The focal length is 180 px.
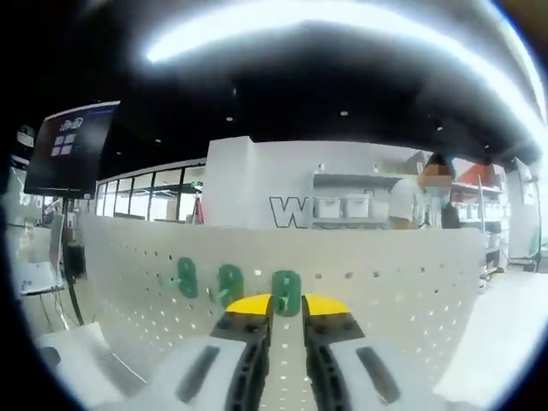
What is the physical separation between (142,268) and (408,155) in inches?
134.87

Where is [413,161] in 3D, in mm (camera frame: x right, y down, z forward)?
(1959, -739, 2174)

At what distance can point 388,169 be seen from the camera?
99.39 inches

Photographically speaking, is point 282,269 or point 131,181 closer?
point 282,269

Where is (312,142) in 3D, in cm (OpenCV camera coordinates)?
(45.1, -109.1, 276.7)

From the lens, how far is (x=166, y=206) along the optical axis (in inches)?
144.60

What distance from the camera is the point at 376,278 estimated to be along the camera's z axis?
13.6 cm

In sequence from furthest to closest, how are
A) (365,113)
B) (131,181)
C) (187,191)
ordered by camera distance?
(131,181) → (187,191) → (365,113)

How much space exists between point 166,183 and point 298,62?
401.2 centimetres

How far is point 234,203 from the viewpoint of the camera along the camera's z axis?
2.620m

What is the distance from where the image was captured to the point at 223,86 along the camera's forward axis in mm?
1779

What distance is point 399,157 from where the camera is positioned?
251.3 cm

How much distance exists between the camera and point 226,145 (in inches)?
109.29

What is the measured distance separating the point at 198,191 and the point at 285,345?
13.097ft

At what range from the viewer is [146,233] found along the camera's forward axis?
0.564 ft

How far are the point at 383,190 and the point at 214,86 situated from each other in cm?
280.5

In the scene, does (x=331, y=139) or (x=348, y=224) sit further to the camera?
(x=331, y=139)
